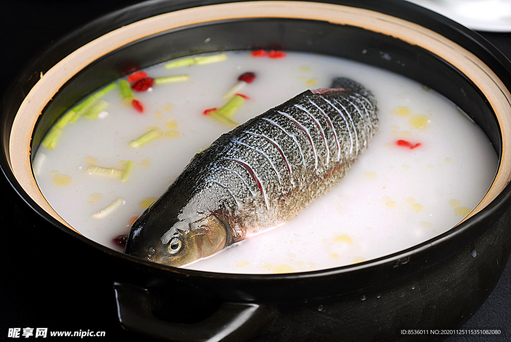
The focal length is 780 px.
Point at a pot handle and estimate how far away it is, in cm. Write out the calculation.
Location: (200, 330)
Endpoints: (118, 311), (267, 326)
Size in the image = √((267 − 118)² + (326 − 311)²) = 150 px
Actual size ≈ 6.3 cm
Distance = focal length × actual size ÷ size in the image = 780 × 6.3 ÷ 150 = 32.8 cm
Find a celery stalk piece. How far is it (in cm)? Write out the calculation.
Location: (196, 61)
Endpoints: (165, 65), (226, 56)
Size in the image = √((226 − 165)² + (65 − 56)²) = 62 px
Actual size ≈ 4.2 cm
Distance = focal length × actual size ÷ size in the image = 780 × 4.2 ÷ 62 = 52.8 cm
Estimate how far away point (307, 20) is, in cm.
52.9
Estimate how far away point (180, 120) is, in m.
0.48
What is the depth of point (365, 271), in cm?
32.2
